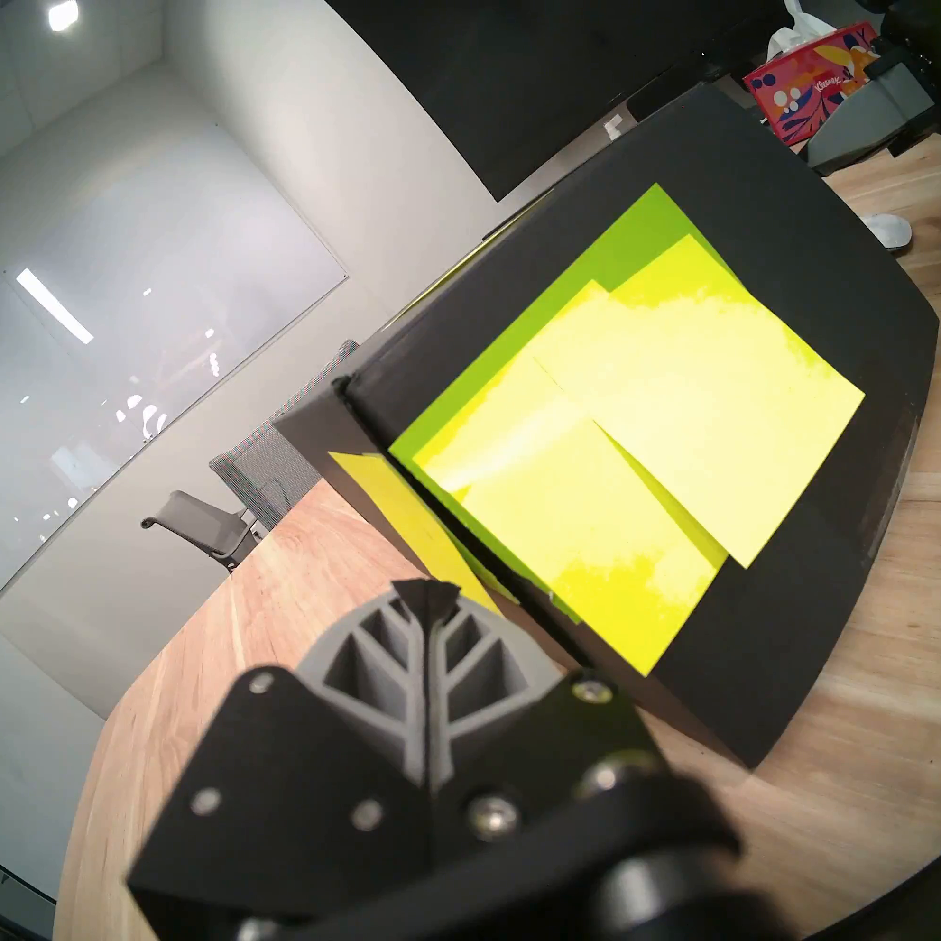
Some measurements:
- Looking at the yellow-green sticky note near (x=719, y=400), how wide is it?
- 74 millimeters or so.
- How far is the box near (x=753, y=645) away from the yellow-green sticky note near (x=719, y=400)?
- It's about 67 millimeters.
